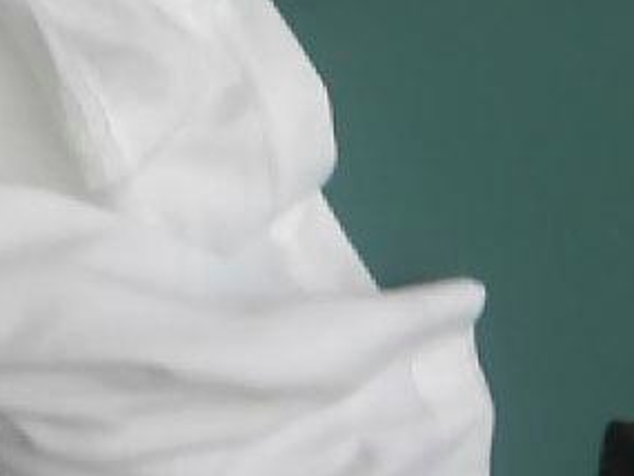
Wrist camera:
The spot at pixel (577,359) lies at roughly 34.4 centimeters from the camera.
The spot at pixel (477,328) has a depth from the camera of 33.6 centimeters.
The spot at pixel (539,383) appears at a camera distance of 34.1 centimeters.
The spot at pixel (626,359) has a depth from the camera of 34.7 centimeters.
